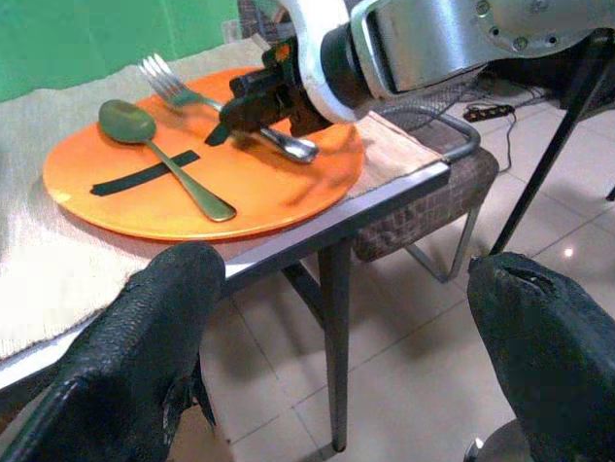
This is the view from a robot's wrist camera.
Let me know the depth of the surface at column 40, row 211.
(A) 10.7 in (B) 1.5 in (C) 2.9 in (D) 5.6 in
(A) 10.7 in
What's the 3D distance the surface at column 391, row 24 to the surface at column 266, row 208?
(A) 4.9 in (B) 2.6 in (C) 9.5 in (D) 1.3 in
(A) 4.9 in
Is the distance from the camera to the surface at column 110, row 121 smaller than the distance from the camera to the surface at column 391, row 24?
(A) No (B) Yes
(A) No
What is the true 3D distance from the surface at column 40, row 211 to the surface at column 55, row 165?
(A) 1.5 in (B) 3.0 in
(A) 1.5 in
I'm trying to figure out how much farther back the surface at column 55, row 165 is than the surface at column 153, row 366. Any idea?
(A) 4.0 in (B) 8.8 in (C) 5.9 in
(B) 8.8 in
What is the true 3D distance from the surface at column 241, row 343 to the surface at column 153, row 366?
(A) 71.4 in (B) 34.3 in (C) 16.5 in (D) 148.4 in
(B) 34.3 in
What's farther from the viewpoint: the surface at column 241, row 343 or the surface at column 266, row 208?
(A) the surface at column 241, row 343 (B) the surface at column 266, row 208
(A) the surface at column 241, row 343
